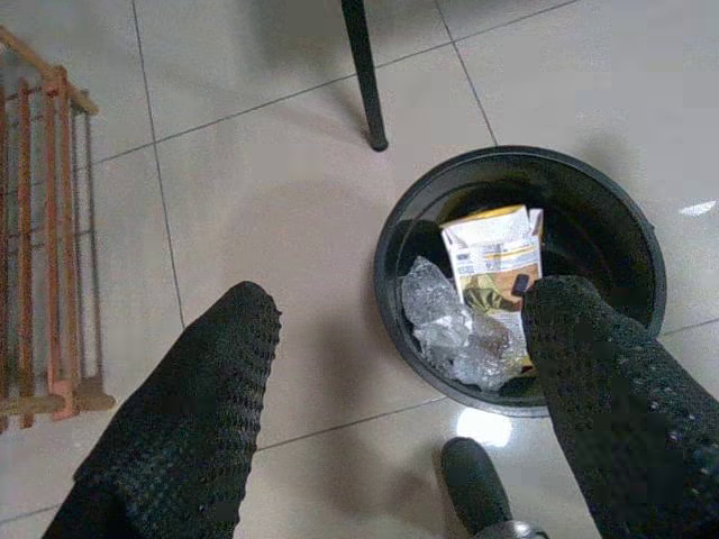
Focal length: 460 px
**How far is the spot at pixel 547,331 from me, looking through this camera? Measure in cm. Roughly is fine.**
Looks like 9 cm.

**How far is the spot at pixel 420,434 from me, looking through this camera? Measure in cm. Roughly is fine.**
Looks like 63 cm.

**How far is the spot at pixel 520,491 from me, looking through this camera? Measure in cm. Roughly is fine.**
Looks like 59 cm.

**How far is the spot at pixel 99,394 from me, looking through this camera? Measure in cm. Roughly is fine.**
Looks like 70 cm.

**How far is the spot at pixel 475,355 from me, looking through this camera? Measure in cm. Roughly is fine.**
Looks like 52 cm.

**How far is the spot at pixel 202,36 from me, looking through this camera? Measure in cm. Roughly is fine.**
Looks like 84 cm.

